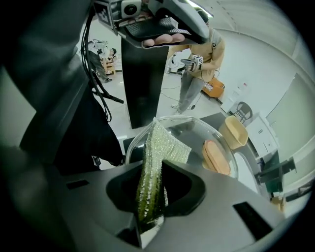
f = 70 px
Operator: how far away is pixel (107,85) from the camera in this shot
(Unit: millimetres) Tell me briefly.
Robot: 1735 mm.
Operator: Is pixel (214,97) located more distant from the camera compared to pixel (216,115)? Return a boolean.
Robot: True
Operator: For pixel (193,121) and pixel (144,108), whose distance to the camera is larger? Tell me briefly.
Robot: Pixel (144,108) sits farther back.
Operator: Say how far pixel (216,115) is from pixel (214,97). (Unit: millimetres) Tell me briefly.
Robot: About 3063 mm apart.
